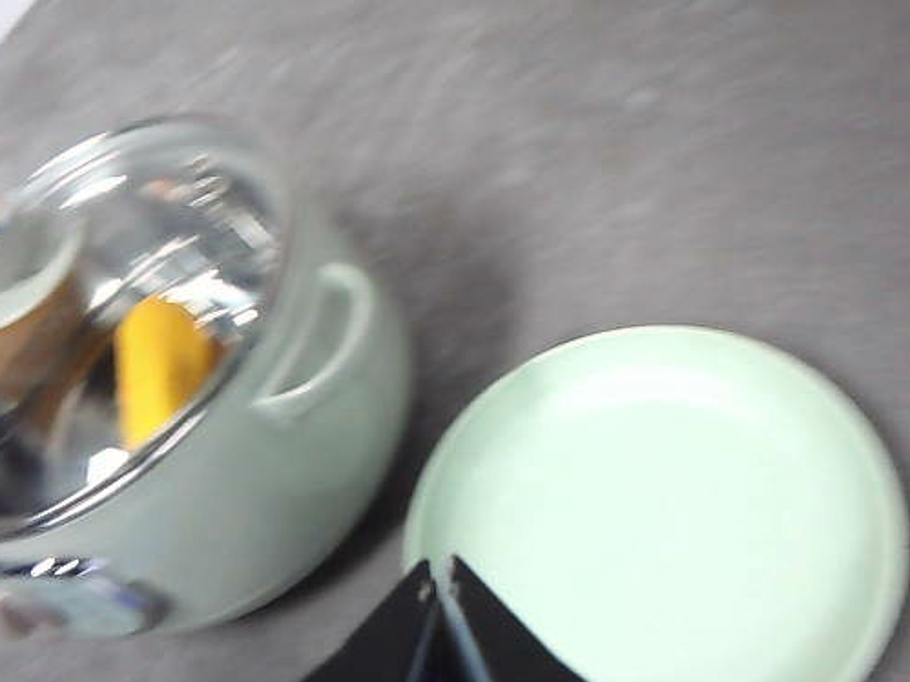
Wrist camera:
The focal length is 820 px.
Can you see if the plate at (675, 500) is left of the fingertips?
No.
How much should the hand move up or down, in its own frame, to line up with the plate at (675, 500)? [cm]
Down: 9.1 cm.
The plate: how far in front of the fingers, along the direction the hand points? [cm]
20.9 cm.
